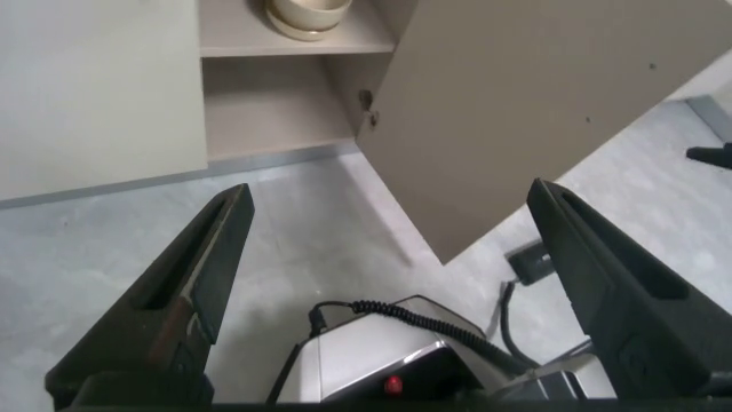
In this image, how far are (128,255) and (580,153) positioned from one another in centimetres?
85.6

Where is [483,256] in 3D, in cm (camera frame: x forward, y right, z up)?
(107.3, 33.6, -13.3)

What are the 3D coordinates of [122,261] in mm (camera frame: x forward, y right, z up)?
(769, -506, -106)

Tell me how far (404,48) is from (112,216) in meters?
0.706

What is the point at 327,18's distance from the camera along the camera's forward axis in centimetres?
62.9

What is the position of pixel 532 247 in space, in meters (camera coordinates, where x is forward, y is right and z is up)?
(1.116, 0.497, -0.111)

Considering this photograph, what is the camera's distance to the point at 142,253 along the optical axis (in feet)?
2.588

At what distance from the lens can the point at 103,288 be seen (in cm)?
73.5

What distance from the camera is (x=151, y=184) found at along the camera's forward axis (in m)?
0.843

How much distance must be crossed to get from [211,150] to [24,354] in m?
0.492

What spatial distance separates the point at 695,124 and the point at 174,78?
2.383 meters

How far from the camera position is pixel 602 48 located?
17.95 inches

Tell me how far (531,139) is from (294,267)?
1.900 ft

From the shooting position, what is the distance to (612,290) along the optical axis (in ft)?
0.324

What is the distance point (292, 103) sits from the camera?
93.8cm

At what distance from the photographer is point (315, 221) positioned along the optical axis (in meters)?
0.959

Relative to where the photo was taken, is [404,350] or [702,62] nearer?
[702,62]

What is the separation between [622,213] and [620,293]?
59.86 inches

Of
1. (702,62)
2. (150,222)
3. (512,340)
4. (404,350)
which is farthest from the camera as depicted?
(512,340)

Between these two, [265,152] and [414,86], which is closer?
[414,86]

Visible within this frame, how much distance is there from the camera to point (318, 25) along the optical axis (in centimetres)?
63.9

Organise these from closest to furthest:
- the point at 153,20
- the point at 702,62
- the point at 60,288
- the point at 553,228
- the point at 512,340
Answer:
the point at 553,228, the point at 702,62, the point at 153,20, the point at 60,288, the point at 512,340
